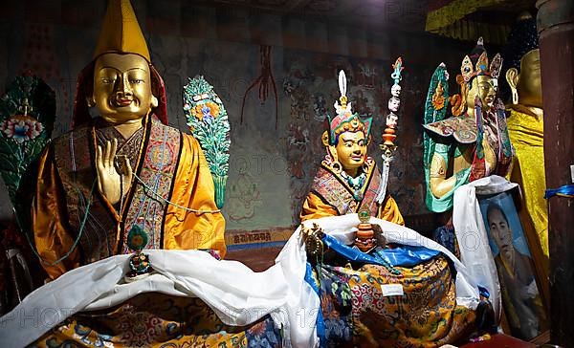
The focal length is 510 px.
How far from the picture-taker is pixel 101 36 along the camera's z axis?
2559 millimetres

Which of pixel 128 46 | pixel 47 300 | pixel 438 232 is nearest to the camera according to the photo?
pixel 47 300

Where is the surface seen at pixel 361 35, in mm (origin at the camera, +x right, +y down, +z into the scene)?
(615, -1146, 4242)

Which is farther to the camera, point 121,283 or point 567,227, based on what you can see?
point 567,227

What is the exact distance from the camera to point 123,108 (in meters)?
2.48

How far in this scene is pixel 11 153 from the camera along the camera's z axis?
2383 mm

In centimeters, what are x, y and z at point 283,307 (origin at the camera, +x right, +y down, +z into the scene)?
(-2, 64, 246)

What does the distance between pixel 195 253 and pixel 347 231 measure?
3.04 ft

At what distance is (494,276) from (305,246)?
1235 millimetres

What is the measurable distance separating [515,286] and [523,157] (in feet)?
3.16

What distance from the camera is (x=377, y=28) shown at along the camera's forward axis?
4.30 meters

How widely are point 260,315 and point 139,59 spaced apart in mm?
1366

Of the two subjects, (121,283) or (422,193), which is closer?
(121,283)

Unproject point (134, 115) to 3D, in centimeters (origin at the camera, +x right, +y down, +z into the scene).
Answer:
(-75, -29, 253)

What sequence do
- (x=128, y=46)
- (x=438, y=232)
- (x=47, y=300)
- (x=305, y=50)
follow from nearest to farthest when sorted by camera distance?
1. (x=47, y=300)
2. (x=128, y=46)
3. (x=438, y=232)
4. (x=305, y=50)

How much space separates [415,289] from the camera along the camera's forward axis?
2.72 meters

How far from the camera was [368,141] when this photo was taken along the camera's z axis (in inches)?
125

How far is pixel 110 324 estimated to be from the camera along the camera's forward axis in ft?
7.00

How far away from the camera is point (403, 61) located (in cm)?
445

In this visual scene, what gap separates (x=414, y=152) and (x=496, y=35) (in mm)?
1235

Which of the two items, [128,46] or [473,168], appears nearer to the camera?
[128,46]

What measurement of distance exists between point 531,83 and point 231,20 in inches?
90.2

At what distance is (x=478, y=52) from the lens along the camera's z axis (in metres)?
3.52
